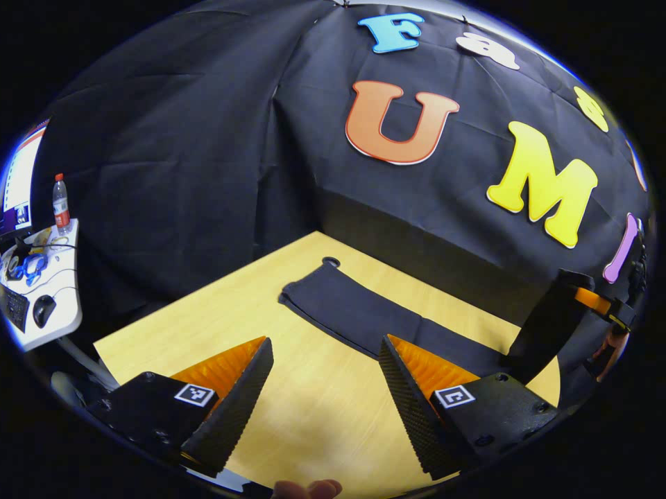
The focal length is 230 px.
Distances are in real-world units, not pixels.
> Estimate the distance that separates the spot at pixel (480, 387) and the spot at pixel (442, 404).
~0.8 inches.
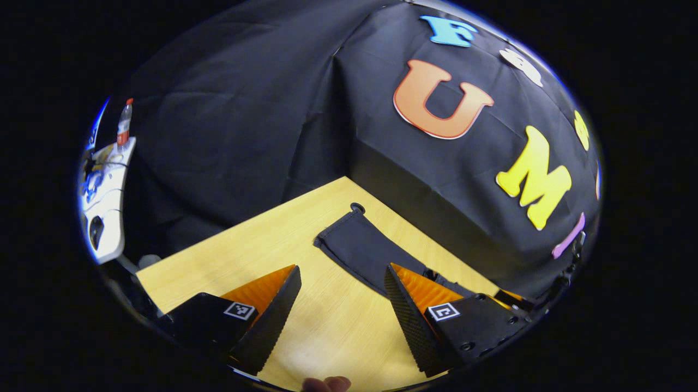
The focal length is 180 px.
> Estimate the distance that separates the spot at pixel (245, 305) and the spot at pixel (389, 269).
~4.3 inches.
